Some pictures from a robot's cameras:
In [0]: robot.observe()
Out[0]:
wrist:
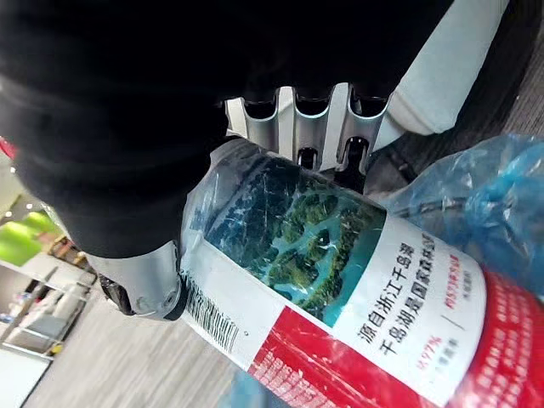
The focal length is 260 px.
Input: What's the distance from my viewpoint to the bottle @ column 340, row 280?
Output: 75 mm
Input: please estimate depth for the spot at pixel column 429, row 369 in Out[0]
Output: 65 mm
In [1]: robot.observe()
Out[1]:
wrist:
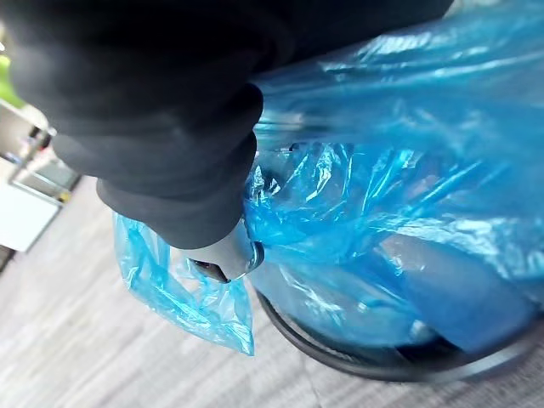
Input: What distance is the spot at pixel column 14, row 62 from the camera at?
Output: 76 mm
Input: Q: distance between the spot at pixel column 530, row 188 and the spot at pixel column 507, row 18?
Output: 67 mm
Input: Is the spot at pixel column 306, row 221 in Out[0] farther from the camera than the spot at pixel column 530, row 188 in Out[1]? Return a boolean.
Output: false
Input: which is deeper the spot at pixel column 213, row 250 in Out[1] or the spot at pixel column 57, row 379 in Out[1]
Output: the spot at pixel column 57, row 379 in Out[1]
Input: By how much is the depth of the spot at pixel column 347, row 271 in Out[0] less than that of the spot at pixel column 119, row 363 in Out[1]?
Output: 778 mm
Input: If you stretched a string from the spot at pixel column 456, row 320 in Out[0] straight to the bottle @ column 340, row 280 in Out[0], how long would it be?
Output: 32 mm
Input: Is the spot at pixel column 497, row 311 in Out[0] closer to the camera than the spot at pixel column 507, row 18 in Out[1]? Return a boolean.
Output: true
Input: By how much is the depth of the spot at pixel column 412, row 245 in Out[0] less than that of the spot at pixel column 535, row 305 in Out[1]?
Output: 43 mm
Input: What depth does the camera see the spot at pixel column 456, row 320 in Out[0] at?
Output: 69 mm
